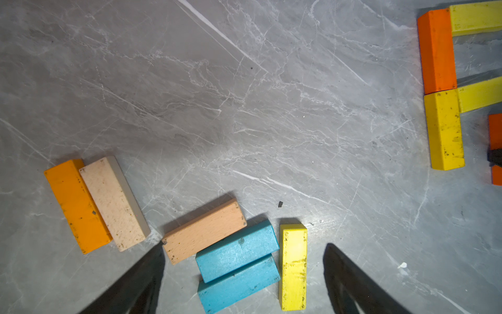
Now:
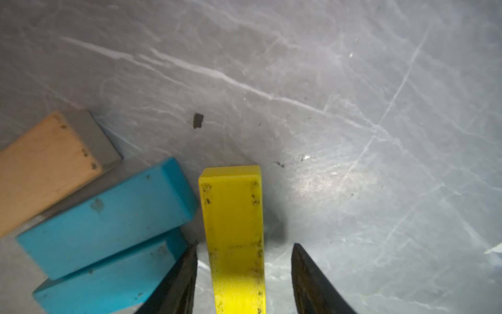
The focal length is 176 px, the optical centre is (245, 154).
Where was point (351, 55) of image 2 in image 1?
[337, 183]
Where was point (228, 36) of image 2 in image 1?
[295, 175]
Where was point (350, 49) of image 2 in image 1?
[337, 182]
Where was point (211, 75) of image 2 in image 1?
[287, 187]
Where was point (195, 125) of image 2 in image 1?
[279, 206]
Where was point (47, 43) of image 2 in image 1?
[227, 172]
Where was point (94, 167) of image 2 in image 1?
[244, 224]
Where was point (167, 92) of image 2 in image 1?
[269, 192]
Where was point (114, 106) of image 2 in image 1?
[247, 197]
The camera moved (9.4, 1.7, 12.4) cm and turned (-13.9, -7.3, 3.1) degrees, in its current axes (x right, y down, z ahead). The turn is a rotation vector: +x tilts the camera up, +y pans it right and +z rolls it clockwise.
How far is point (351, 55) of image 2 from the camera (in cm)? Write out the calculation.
Match in image 1: (337, 183)
Lens distortion: small, but non-square pixels can throw off triangulation
Estimated depth ≈ 7.8 cm
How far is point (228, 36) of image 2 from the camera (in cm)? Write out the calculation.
Match in image 1: (295, 175)
Lens distortion: small, but non-square pixels can throw off triangulation
Estimated depth ≈ 7.7 cm
